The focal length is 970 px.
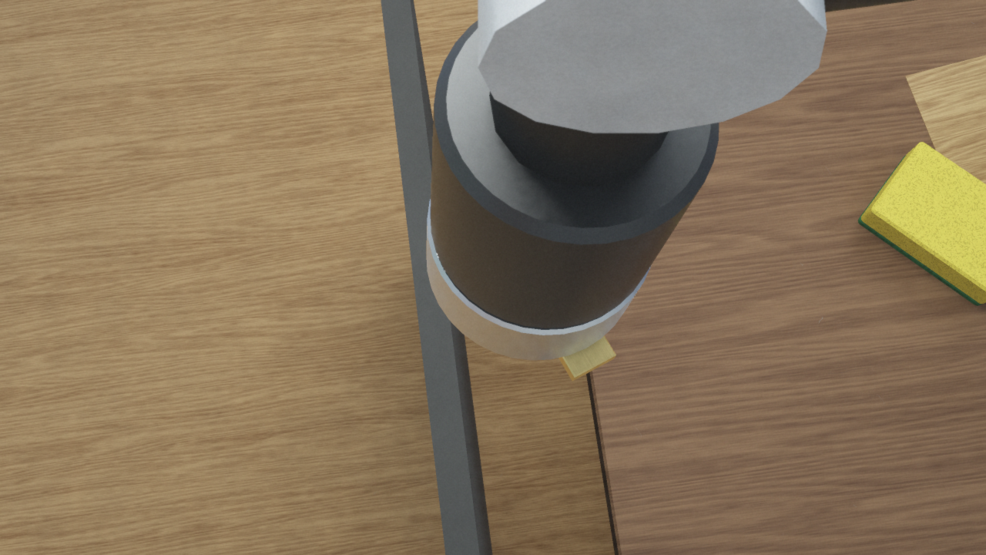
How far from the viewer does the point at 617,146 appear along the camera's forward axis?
0.214 metres

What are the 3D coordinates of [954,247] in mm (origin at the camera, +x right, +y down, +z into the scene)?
(345, -23, 724)

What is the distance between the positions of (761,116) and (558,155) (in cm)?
61.0

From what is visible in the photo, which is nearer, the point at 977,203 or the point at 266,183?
the point at 977,203

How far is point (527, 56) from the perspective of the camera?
162mm

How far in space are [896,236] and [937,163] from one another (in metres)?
0.064

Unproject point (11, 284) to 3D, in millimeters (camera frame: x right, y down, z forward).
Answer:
(-722, 11, 1449)

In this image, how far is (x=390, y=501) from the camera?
4.488ft

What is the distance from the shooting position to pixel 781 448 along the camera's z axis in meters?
0.720

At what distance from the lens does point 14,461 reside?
1.385 metres

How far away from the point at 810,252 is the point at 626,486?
233 mm

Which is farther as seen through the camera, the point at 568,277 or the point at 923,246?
the point at 923,246

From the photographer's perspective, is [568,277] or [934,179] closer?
[568,277]

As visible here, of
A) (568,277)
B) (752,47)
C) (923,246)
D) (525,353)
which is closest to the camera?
(752,47)

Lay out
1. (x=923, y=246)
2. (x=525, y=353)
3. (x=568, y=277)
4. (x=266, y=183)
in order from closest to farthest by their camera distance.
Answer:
1. (x=568, y=277)
2. (x=525, y=353)
3. (x=923, y=246)
4. (x=266, y=183)

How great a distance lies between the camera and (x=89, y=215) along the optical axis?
4.840 ft

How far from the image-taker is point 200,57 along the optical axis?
60.61 inches

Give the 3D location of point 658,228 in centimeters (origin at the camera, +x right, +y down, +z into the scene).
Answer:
(4.0, -1.2, 23.5)

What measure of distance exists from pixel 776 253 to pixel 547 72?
62.6 centimetres

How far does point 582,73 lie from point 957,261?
0.644 meters

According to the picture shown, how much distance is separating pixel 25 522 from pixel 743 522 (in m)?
1.081

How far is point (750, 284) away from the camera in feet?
2.464

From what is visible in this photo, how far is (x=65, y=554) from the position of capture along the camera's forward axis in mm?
1352
